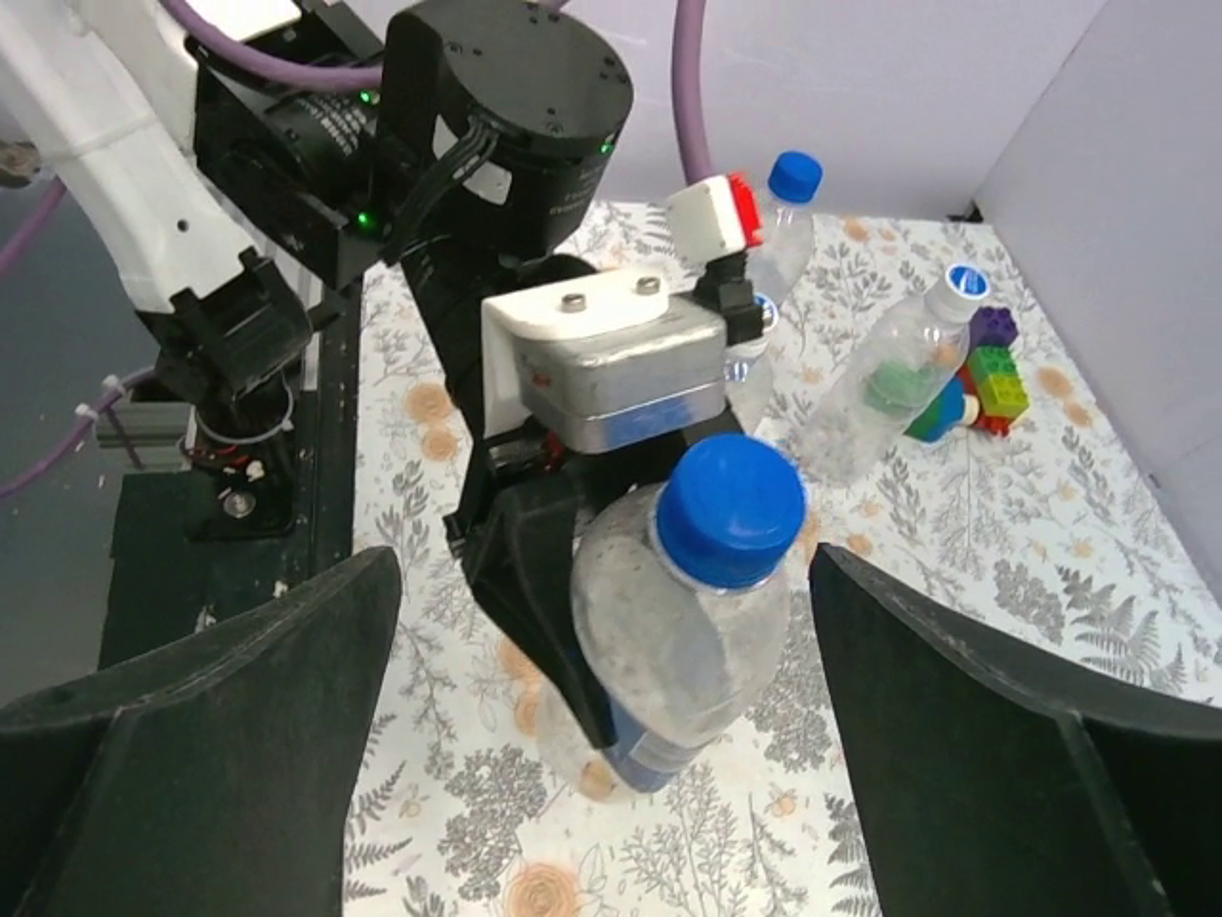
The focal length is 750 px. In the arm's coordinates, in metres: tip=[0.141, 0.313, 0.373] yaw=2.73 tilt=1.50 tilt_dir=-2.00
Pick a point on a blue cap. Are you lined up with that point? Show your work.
Blue cap: at (732, 507)
Spot straight below the gripper: (494, 850)
Error right in the picture ≈ 0.025 m
Error up in the picture ≈ 0.011 m
Picture right, in the arm's axes = (cos(yaw), sin(yaw)) = (cos(2.73), sin(2.73)) = (-0.916, 0.400)
Picture up, in the arm's axes = (-sin(yaw), cos(yaw)) = (-0.400, -0.916)
Move = error right × picture right + error up × picture up = 0.025 × (-0.916, 0.400) + 0.011 × (-0.400, -0.916) = (-0.027, 0.000) m
Goal = tip + move = (0.141, 0.313) + (-0.027, 0.000) = (0.114, 0.313) m
Distance to move = √((-0.027)² + 0.000²) = 0.027 m
Lined up (within 0.02 m)? 0.027 ≥ 0.02, so no
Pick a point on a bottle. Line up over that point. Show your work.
Bottle: at (913, 348)
Spot straight below the gripper: (494, 850)
Error right in the picture ≈ 0.240 m
Error up in the picture ≈ 0.283 m
Picture right, in the arm's axes = (cos(yaw), sin(yaw)) = (cos(2.73), sin(2.73)) = (-0.916, 0.400)
Picture up, in the arm's axes = (-sin(yaw), cos(yaw)) = (-0.400, -0.916)
Move = error right × picture right + error up × picture up = 0.240 × (-0.916, 0.400) + 0.283 × (-0.400, -0.916) = (-0.333, -0.163) m
Goal = tip + move = (0.141, 0.313) + (-0.333, -0.163) = (-0.192, 0.150) m
Distance to move = √((-0.333)² + (-0.163)²) = 0.371 m
Lined up before moving (within 0.02 m)? 0.371 ≥ 0.02, so no
